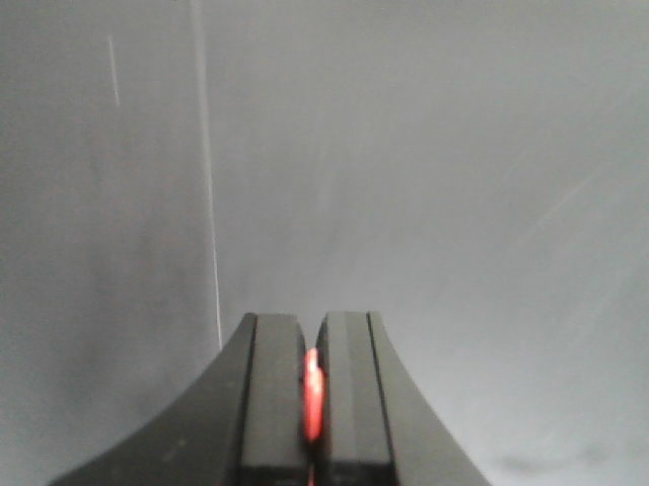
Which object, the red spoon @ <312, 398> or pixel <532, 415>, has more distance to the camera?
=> pixel <532, 415>
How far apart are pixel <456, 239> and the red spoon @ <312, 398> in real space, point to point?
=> approx. 222 mm
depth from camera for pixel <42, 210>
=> approx. 278 mm
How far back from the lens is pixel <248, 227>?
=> approx. 280 mm
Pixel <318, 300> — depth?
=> approx. 286 mm
